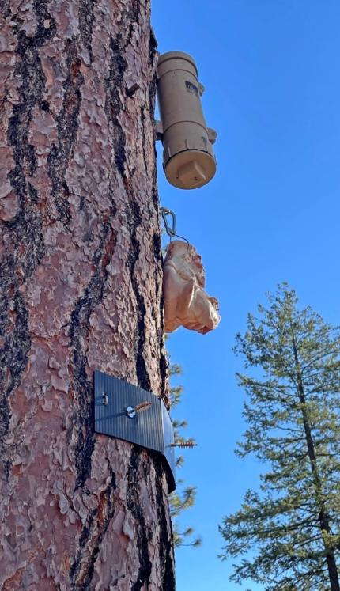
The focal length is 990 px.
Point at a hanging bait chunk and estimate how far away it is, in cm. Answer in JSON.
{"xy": [187, 291], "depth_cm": 190.9}
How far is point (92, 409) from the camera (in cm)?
150.5
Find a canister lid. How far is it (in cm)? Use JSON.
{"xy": [176, 57], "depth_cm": 232.5}
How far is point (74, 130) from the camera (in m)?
1.67
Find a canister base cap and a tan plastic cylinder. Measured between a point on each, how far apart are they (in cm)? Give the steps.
Canister base cap: pixel (190, 169), depth ≈ 227.0 cm
Tan plastic cylinder: pixel (183, 123), depth ≈ 224.4 cm
Offset in the image plane ≈ 10.4 cm
Depth offset = 227.0 - 224.4 = 2.6 cm
Distance = √(offset in the image plane² + depth offset²) = √(10.4² + 2.6²) = 10.7 cm
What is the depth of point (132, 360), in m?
1.60
